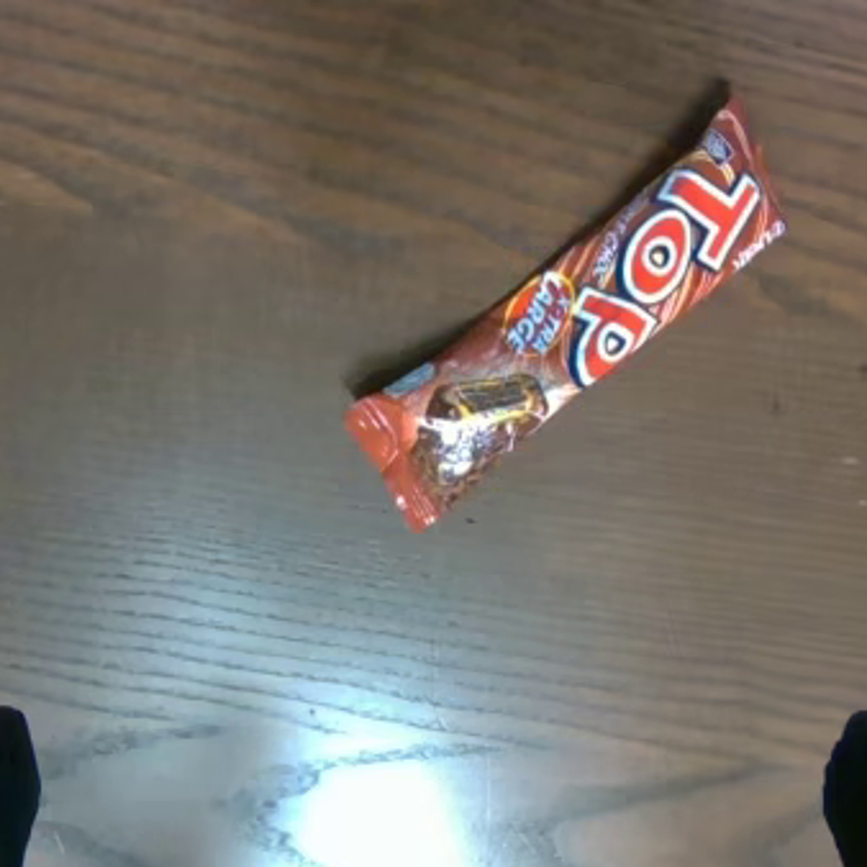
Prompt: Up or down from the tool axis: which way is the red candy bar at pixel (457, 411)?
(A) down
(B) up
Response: (A)

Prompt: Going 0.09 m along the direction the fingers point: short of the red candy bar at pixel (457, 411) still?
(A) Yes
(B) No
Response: (A)

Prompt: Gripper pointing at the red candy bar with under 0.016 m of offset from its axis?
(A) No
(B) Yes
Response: (A)

